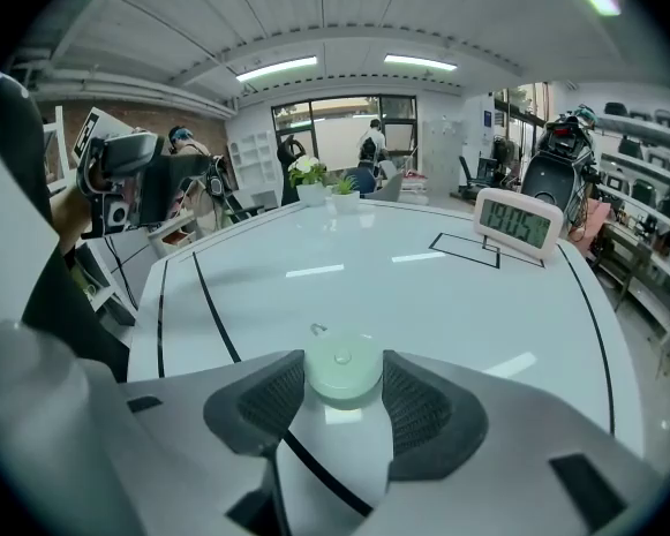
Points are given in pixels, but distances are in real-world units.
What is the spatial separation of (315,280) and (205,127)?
14.855 feet

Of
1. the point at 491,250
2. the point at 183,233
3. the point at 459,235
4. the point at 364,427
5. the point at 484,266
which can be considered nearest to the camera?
the point at 364,427

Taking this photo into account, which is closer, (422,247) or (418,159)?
(422,247)

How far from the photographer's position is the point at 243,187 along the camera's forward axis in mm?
3710

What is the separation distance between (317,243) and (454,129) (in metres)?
5.130

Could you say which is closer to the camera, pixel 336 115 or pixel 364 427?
pixel 364 427

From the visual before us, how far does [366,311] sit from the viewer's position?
0.155 m

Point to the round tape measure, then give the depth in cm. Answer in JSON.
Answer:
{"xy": [341, 362], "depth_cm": 10.3}

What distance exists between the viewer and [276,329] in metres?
0.151

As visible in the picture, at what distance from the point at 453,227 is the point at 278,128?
496.8 cm

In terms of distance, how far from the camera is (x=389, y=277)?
19.2cm

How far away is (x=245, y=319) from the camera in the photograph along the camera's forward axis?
16.4cm

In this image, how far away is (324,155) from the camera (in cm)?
394.6

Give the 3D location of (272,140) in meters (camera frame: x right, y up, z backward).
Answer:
(-1.493, 3.019, -3.458)

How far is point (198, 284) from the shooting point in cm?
23.5

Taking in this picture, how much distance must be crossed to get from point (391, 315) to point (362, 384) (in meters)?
0.068

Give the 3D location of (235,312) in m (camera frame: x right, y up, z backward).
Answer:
(-0.108, -0.049, -0.174)

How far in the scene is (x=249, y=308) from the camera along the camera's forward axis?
0.586ft
